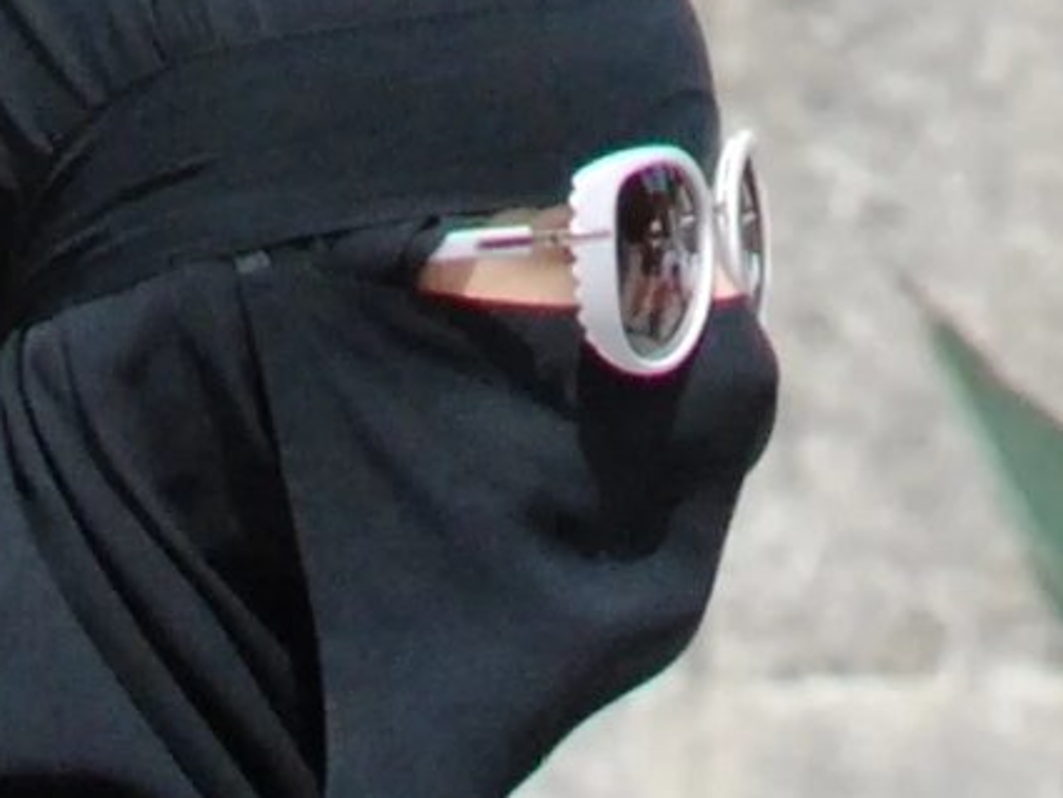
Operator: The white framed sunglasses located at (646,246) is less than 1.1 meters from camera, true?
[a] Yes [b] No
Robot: [b]
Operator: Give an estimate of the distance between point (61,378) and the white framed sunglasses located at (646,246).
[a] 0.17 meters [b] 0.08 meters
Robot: [a]
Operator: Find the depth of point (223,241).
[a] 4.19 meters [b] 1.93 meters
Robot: [b]
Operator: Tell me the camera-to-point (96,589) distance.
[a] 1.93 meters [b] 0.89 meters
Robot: [a]
